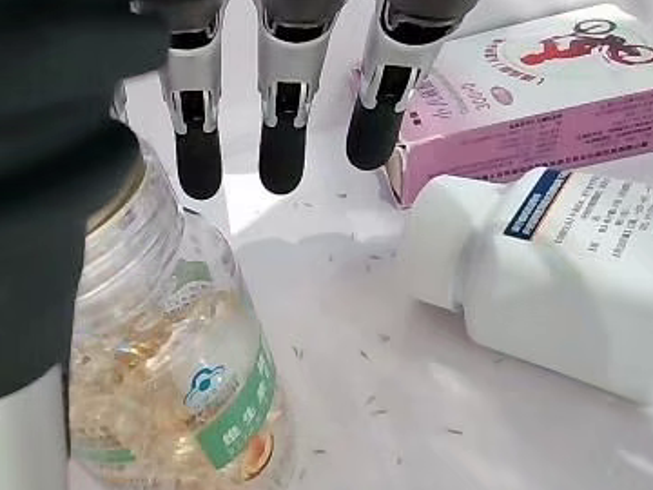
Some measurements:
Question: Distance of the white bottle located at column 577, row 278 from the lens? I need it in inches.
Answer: 5.2

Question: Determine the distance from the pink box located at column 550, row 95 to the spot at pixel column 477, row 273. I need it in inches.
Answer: 3.8

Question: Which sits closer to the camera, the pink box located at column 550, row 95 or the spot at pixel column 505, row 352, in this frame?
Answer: spot at pixel column 505, row 352

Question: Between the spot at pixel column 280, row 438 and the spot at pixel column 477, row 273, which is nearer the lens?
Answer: spot at pixel column 280, row 438

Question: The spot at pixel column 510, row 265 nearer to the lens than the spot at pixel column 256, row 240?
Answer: Yes

